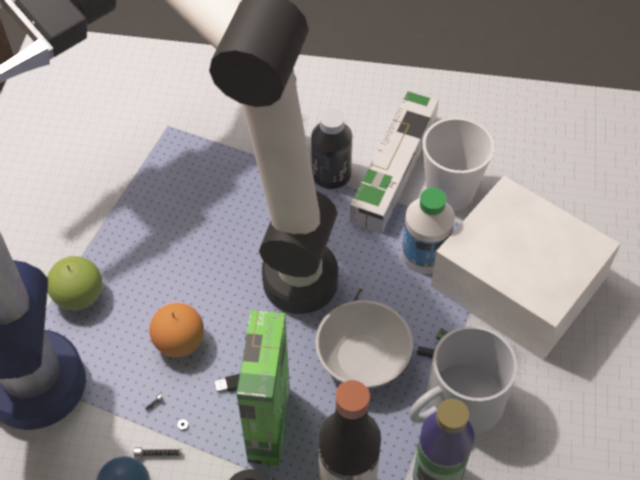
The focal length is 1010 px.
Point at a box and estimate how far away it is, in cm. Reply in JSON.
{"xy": [393, 163], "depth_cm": 128.6}
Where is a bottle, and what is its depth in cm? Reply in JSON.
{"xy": [444, 443], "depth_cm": 97.5}
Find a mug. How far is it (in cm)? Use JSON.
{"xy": [470, 374], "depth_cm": 115.7}
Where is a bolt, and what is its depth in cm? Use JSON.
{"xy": [156, 452], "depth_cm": 110.2}
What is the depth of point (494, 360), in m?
1.128
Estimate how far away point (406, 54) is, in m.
2.321
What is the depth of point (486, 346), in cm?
111.8
